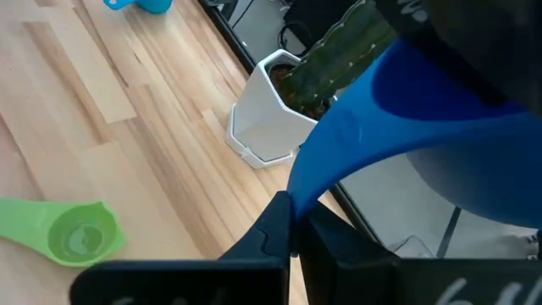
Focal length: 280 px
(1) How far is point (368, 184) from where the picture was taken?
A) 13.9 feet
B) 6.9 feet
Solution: B) 6.9 feet
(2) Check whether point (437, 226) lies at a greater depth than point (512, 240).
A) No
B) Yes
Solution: A) No
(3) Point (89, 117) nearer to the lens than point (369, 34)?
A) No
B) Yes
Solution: A) No
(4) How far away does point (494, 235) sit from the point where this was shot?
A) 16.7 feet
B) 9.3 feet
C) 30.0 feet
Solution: B) 9.3 feet
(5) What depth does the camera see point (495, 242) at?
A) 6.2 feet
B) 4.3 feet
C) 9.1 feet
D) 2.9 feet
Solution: C) 9.1 feet
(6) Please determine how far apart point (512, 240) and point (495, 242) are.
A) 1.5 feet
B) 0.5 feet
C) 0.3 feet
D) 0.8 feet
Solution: A) 1.5 feet
